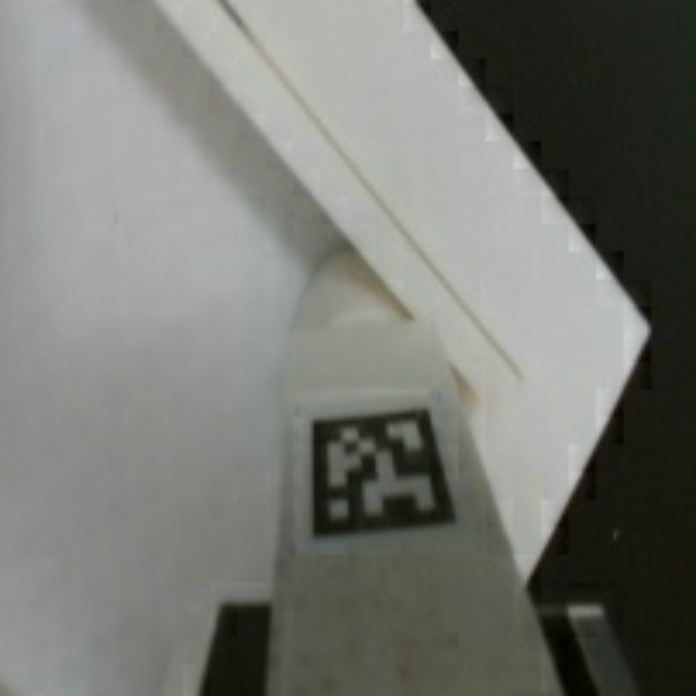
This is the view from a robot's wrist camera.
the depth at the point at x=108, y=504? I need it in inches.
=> 6.0 inches
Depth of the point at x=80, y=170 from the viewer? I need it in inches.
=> 5.3 inches
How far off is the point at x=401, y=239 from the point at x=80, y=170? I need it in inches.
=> 3.1 inches
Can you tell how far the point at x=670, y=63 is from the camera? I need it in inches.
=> 5.4 inches
